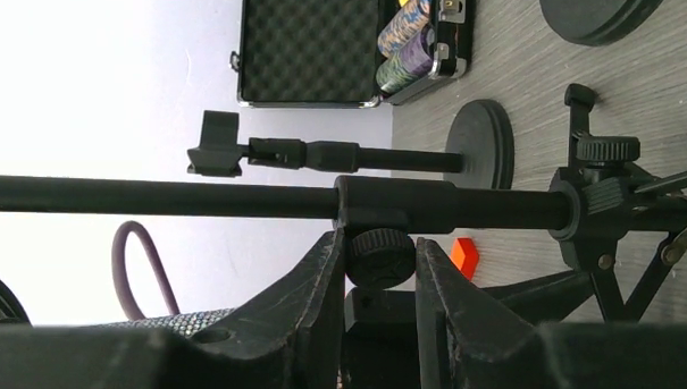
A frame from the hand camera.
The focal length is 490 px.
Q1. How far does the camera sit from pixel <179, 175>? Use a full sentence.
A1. From where the picture was taken, pixel <179, 175> is about 722 millimetres away.

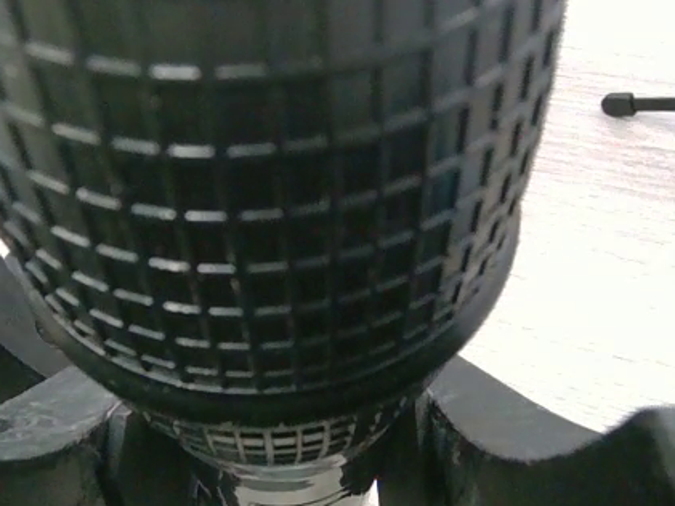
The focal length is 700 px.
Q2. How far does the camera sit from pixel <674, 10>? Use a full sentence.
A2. From where the picture was taken, pixel <674, 10> is about 527 millimetres away.

